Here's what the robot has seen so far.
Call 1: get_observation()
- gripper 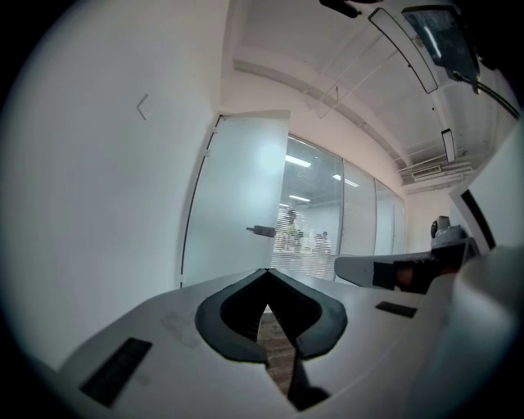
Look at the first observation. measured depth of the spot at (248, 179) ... 1.082 m
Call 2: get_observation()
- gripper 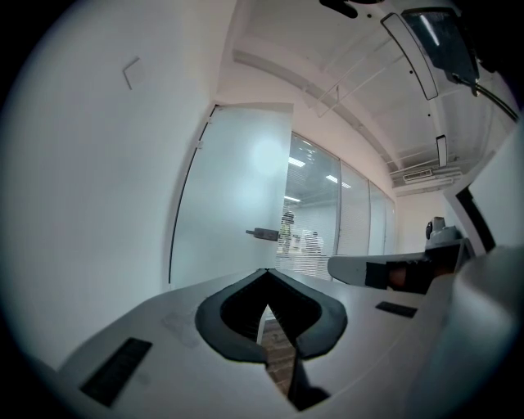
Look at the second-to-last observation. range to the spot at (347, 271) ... 0.124 m
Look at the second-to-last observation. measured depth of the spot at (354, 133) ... 2.000 m
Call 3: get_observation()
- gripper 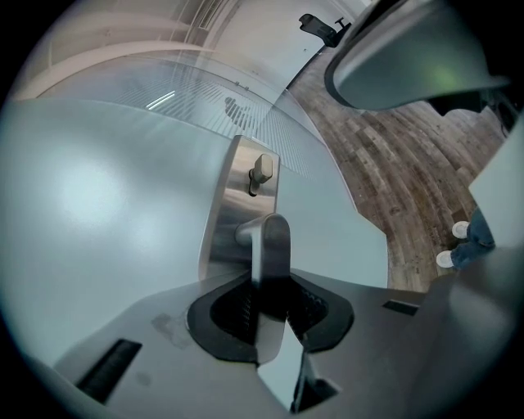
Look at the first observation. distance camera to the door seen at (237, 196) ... 1.079 m
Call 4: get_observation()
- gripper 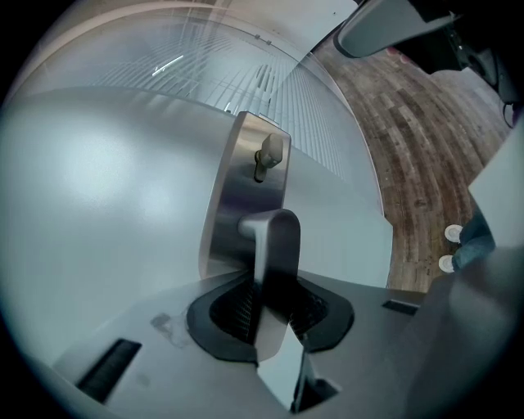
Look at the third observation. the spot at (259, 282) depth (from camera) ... 0.077 m
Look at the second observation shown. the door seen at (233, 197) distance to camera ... 0.930 m
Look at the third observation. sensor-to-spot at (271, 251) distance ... 0.081 m
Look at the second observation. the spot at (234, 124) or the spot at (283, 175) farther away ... the spot at (234, 124)
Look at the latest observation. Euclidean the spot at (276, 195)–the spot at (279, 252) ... 0.065 m
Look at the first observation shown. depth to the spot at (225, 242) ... 1.040 m
